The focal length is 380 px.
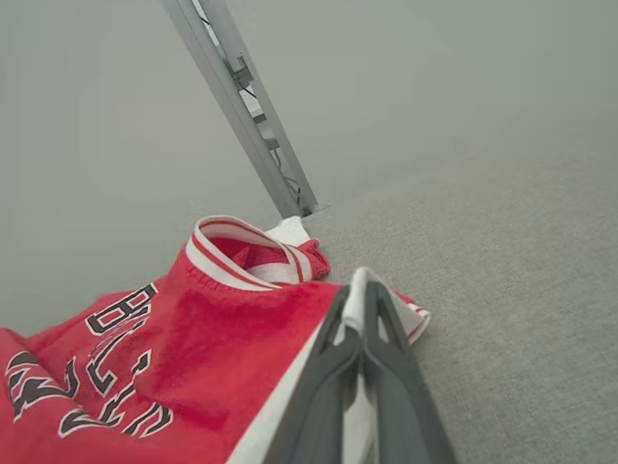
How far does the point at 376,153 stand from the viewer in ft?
2.100

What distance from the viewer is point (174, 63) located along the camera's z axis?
0.568 metres

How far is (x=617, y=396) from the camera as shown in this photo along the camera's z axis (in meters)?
0.123

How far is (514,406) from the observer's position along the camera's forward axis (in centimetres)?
13.7

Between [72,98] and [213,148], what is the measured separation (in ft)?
0.639

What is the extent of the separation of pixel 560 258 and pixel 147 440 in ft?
0.761

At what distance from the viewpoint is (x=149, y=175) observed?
0.636 metres

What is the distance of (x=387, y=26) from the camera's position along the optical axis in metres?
0.552

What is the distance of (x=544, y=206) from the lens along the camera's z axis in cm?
23.4

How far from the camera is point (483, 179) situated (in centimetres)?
29.9

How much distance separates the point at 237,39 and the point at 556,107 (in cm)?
51.6

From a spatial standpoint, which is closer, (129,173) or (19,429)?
(19,429)

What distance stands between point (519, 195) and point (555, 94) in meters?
0.469

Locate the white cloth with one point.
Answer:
(360, 294)

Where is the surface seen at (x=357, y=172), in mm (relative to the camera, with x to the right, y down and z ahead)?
(82, -101, 656)

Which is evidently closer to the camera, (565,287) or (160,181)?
(565,287)

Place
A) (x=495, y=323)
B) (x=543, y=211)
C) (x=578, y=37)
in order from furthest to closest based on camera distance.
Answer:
(x=578, y=37) → (x=543, y=211) → (x=495, y=323)

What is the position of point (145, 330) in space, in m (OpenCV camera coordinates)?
(-0.096, 0.058, 0.231)
